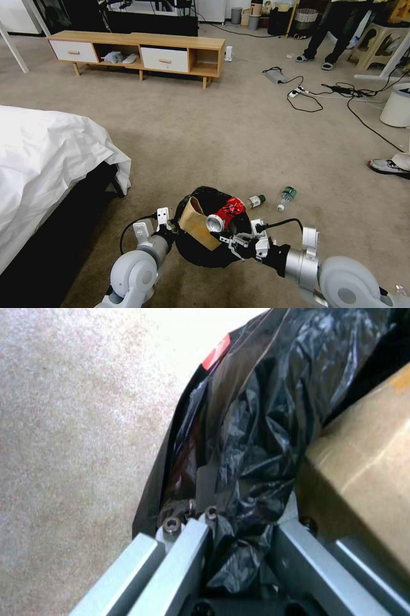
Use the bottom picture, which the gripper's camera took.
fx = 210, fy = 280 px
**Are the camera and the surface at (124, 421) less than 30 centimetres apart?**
no

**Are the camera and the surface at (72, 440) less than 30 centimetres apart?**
no

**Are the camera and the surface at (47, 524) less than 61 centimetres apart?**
yes

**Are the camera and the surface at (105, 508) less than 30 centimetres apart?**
no

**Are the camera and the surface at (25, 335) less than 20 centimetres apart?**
no

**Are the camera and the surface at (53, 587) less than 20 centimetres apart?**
no

